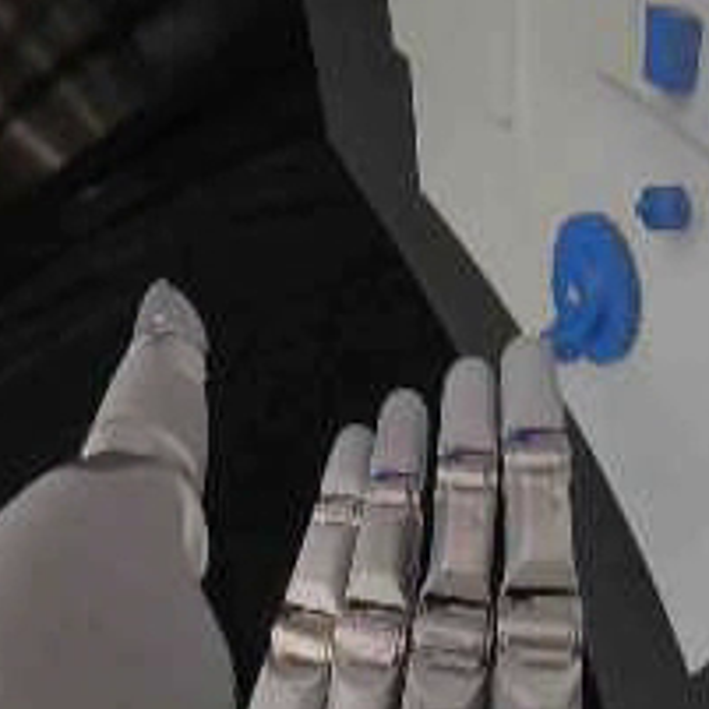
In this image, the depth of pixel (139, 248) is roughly forty-six inches.
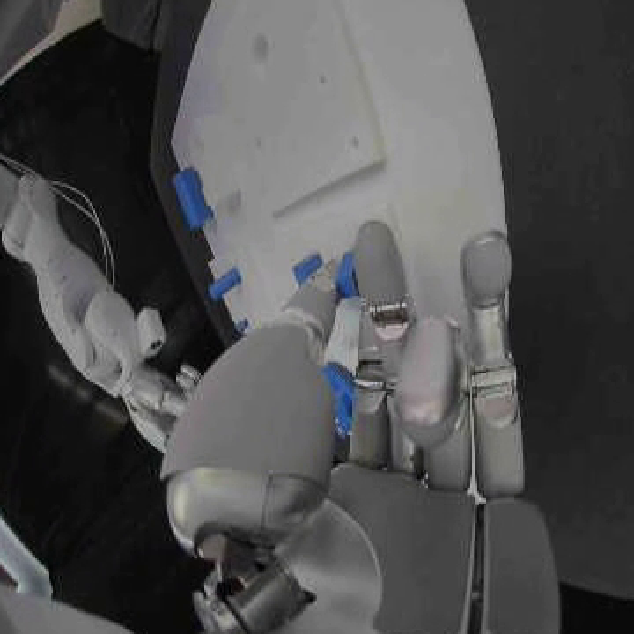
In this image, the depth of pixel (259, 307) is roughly ten inches.
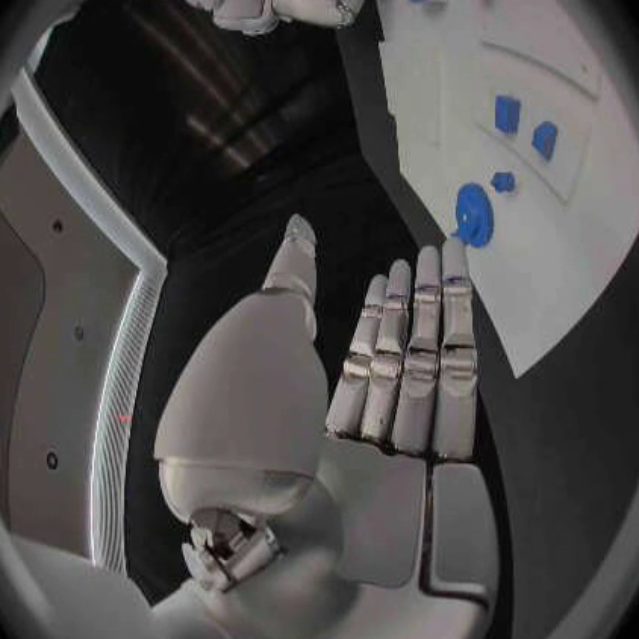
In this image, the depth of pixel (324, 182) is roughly forty-three inches.
